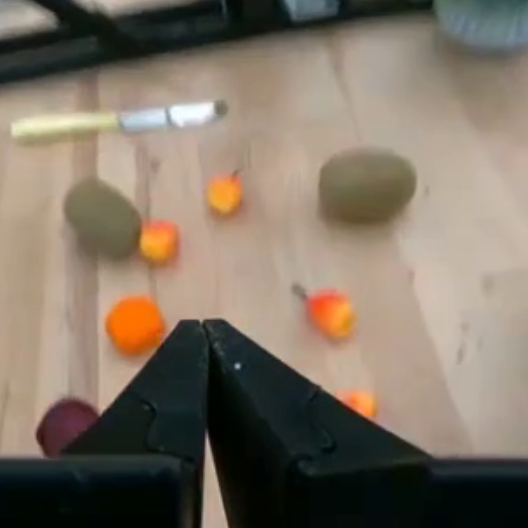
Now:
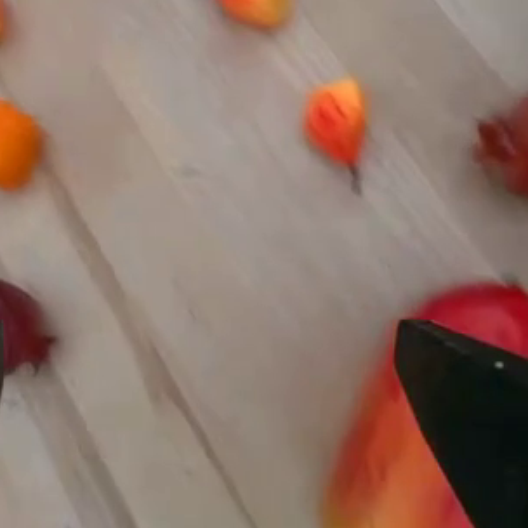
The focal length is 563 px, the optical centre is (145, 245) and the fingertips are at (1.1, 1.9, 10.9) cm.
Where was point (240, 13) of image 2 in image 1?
[319, 323]
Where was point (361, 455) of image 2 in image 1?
out of view
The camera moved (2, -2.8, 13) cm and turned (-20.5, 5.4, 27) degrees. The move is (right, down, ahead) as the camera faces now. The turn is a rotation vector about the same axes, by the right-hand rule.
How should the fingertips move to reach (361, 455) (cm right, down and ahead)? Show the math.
In image 1: out of view, so can't triangulate
Depth: about 18.9 cm
Right of the camera = (x - centre x) * depth / focal length = (361 - 145) * 18.9 / 563 = 7.3 cm
Down from the camera = (y - centre y) * depth / focal length = (455 - 245) * 18.9 / 563 = 7.0 cm
From the fingertips = (right, down, depth) - fingertips = (7.3, 7.0, 18.9) - (1.1, 1.9, 10.9) = (6.2, 5.1, 8.0) cm
Between the fingers? no
